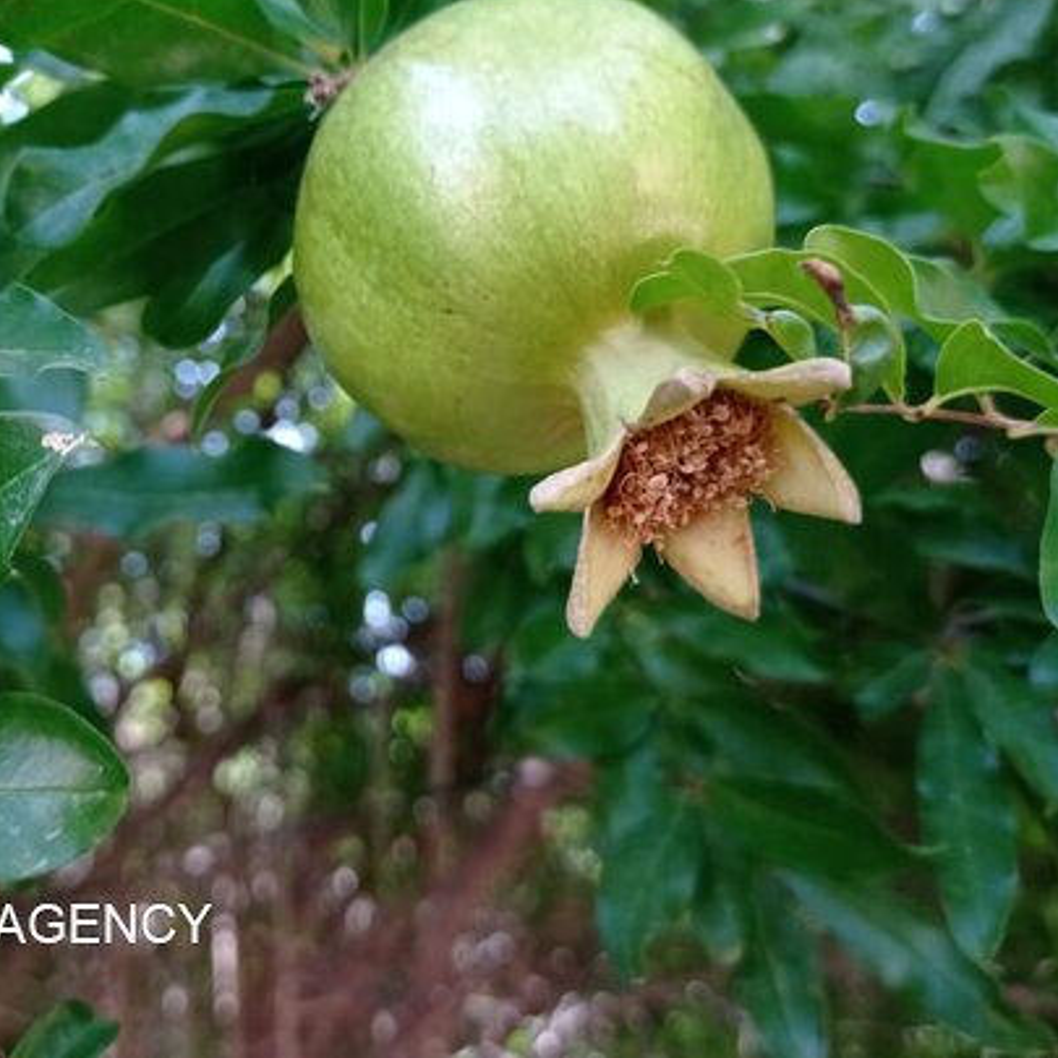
grip width for the unripe pomegranate at (547,270) (cm): 5.9
the unripe pomegranate at (547,270) maximum length (cm): 8.5
the unripe pomegranate at (547,270) range from camera (cm): 31.0
larger item between the brown stamen cluster at (690,466) and the pomegranate calyx at (701,481): pomegranate calyx
sensor-to-brown stamen cluster at (690,466) distance (cm): 31.2
